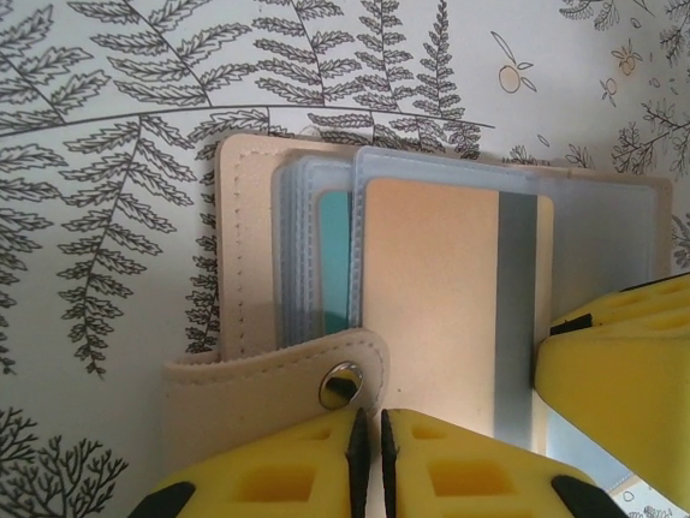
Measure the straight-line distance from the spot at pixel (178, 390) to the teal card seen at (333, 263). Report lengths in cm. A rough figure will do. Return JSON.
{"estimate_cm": 4}
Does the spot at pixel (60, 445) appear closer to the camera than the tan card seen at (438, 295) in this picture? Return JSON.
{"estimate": true}
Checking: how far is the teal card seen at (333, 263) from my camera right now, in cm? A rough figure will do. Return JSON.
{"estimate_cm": 9}
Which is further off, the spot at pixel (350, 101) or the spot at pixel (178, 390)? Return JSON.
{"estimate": "spot at pixel (350, 101)"}
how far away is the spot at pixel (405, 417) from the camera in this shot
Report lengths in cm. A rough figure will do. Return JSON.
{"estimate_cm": 8}
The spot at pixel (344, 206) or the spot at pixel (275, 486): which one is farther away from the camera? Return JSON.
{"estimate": "spot at pixel (344, 206)"}
